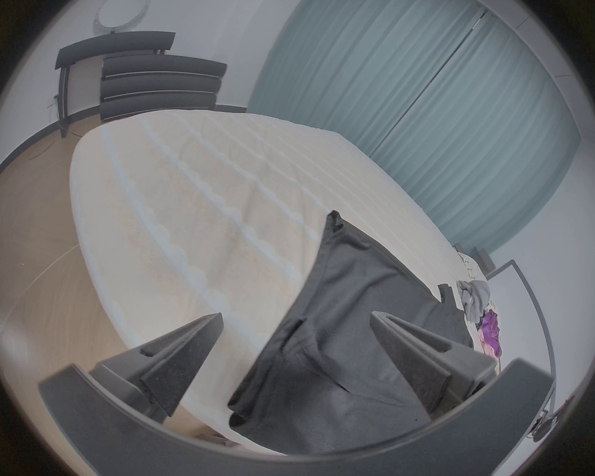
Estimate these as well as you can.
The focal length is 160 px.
In this image, the depth of the point at (280, 139) is roughly 41.4cm.
Seen from the camera, the point at (395, 127) lies at a depth of 110.1cm.
The point at (372, 112) has a depth from the camera of 112.9cm.
The camera sees the point at (305, 314) at a depth of 15.1cm.
